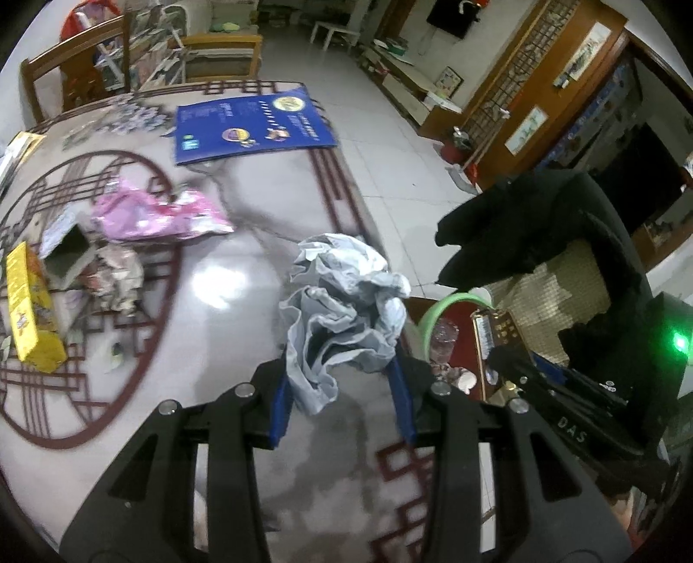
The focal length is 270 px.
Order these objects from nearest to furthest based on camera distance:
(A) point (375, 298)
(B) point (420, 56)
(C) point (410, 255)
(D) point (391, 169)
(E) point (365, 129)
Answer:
(A) point (375, 298) → (C) point (410, 255) → (D) point (391, 169) → (E) point (365, 129) → (B) point (420, 56)

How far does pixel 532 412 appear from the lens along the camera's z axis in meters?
0.056

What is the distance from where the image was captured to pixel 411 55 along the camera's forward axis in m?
2.486

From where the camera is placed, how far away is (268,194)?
12.57 inches

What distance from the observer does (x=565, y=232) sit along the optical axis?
1.251ft

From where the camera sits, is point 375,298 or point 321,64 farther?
point 321,64

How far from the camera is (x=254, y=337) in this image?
23.3 centimetres

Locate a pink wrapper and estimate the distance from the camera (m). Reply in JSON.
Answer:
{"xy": [160, 215], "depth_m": 0.187}

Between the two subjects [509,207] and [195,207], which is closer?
[195,207]

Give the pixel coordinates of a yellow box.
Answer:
[28, 308]

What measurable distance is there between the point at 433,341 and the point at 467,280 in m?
0.270

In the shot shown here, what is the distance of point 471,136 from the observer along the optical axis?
2027mm

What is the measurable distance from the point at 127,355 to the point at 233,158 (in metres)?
0.288

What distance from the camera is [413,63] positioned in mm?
2497

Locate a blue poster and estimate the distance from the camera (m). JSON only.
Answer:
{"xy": [251, 124], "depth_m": 0.368}

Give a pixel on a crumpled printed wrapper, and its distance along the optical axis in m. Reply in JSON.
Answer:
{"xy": [117, 273], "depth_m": 0.168}

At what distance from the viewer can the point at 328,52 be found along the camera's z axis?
9.678 ft

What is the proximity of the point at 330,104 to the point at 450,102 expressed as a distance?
1184mm

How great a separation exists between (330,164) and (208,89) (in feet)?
1.140

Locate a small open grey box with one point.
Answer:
(69, 256)

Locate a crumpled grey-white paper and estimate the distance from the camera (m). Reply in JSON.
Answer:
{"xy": [347, 299], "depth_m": 0.108}

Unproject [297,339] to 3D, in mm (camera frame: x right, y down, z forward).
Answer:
(-19, 28, 106)

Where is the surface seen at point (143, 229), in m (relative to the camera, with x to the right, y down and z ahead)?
(-0.167, -0.035, 0.173)
